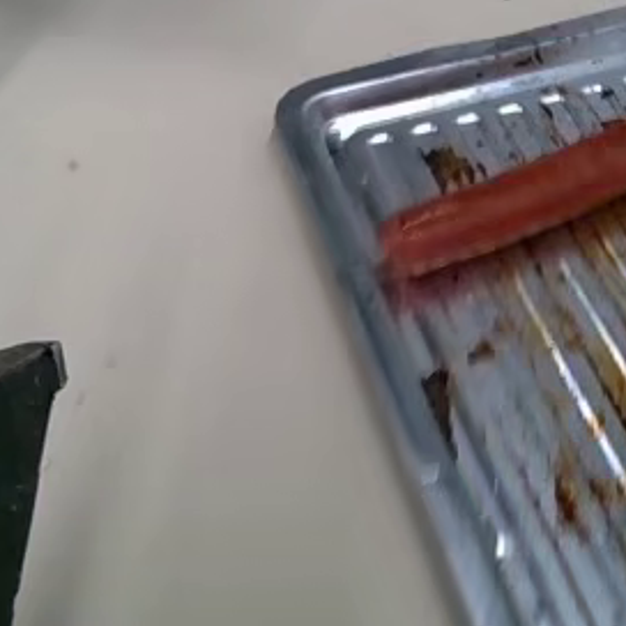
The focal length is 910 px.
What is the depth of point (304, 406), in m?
0.198
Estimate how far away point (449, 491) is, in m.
0.181
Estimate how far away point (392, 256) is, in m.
0.209
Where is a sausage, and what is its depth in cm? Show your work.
Position in the image: (546, 182)
Endpoints: (540, 158), (566, 222)
Span in the image = √((566 − 540)² + (222 − 158)²) = 69 px
True span ≈ 1.7 cm
Depth = focal length × true span ÷ span in the image = 910 × 1.7 ÷ 69 = 22.4 cm
